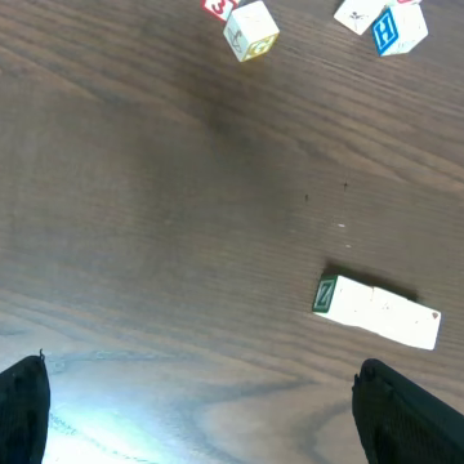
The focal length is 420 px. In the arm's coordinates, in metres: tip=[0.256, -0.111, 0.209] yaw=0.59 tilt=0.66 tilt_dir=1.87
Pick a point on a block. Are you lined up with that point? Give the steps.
Block: pixel (398, 27)
Where the gripper would land if lowered vertically: (136, 328)
Error right in the picture ~ 0.209 m
Error up in the picture ~ 0.250 m
Picture right, in the arm's axes = (cos(yaw), sin(yaw)) = (cos(0.59), sin(0.59)) = (0.831, 0.556)
Picture up, in the arm's axes = (-sin(yaw), cos(yaw)) = (-0.556, 0.831)
Move = error right * picture right + error up * picture up = 0.209 * (0.831, 0.556) + 0.250 * (-0.556, 0.831) = (0.035, 0.324) m
Target = tip + move = (0.256, -0.111) + (0.035, 0.324) = (0.291, 0.213) m
Length of the move = sqrt(0.035**2 + 0.324**2) = 0.326 m
Lined up (within 0.02 m)? 0.326 >= 0.02, so no
